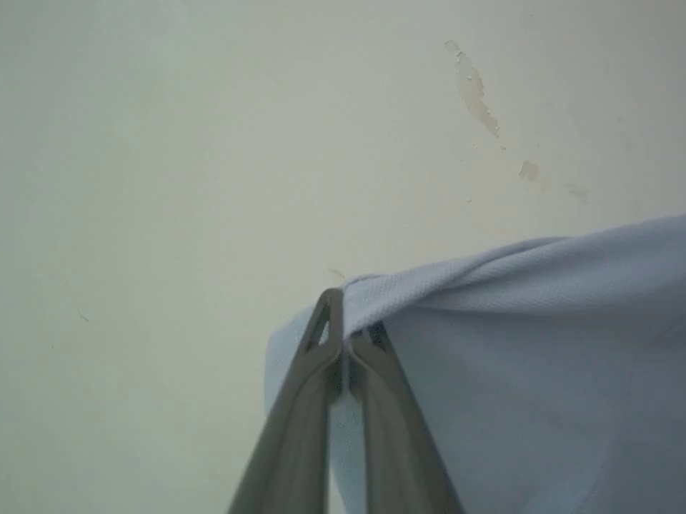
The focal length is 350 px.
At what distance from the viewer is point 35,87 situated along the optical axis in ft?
1.164

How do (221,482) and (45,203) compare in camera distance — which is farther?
(45,203)

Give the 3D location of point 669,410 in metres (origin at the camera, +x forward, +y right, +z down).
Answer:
(0.206, 0.210, 0.099)

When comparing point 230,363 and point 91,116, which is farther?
point 91,116

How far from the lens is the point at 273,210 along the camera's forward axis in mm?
323

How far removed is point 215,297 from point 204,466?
0.461 feet

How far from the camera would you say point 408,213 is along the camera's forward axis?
313 millimetres

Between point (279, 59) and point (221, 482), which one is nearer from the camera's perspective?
point (221, 482)

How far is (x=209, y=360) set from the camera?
30.6 centimetres

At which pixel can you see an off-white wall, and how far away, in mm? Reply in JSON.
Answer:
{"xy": [186, 143], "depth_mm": 344}

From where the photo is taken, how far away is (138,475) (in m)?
0.283

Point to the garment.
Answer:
(578, 342)

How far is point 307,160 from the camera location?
32.3 centimetres

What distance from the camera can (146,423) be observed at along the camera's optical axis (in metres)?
0.289

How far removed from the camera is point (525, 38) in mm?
323

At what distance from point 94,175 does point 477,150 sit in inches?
14.47

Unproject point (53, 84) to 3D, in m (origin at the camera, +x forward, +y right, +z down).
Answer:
(0.356, -0.289, -0.173)

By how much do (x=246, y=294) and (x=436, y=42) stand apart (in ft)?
0.942

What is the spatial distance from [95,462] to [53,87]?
14.11 inches
